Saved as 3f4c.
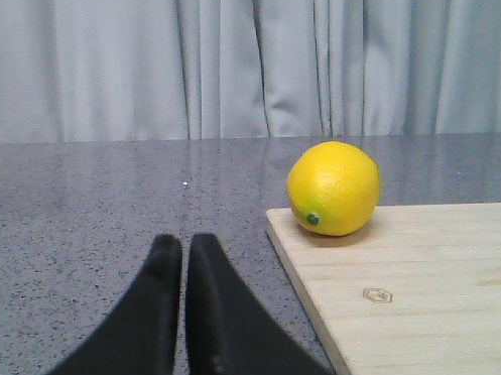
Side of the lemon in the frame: right.
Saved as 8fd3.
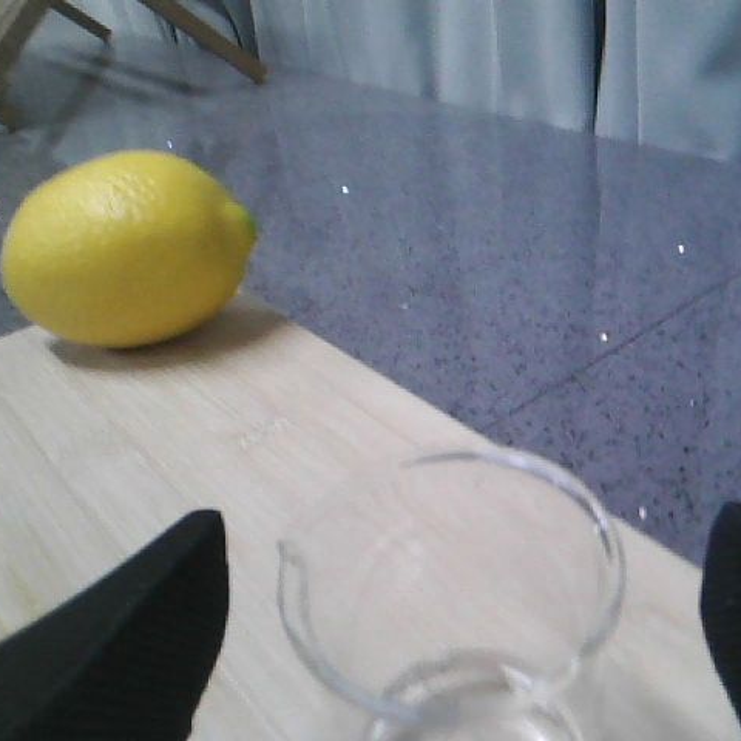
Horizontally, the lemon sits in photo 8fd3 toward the left.
